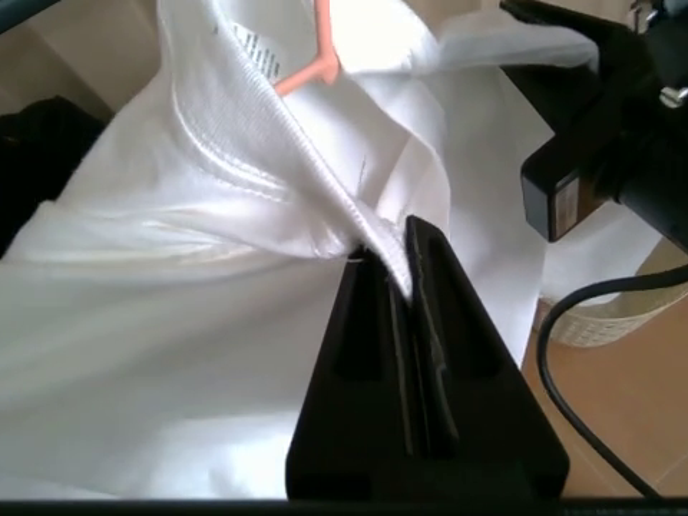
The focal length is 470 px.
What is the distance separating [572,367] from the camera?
1.209 metres

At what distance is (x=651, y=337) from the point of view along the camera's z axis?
1193mm

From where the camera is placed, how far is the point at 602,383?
117.4 centimetres

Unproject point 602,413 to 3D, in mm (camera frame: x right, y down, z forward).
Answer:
(654, 394, 1140)

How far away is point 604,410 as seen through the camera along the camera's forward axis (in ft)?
3.747

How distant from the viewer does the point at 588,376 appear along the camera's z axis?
46.86 inches

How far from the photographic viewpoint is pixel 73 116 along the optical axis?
0.508m

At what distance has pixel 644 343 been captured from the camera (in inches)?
46.97

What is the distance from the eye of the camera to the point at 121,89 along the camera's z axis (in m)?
0.570

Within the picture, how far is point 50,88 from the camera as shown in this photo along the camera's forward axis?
20.41 inches
